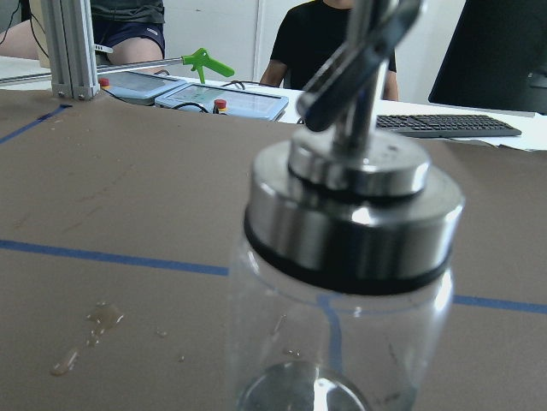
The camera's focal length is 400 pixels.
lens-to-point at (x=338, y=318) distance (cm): 9.6
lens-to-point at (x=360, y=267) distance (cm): 8.0
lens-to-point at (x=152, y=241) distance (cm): 33.8
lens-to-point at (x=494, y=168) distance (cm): 57.9
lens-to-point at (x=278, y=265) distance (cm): 8.7
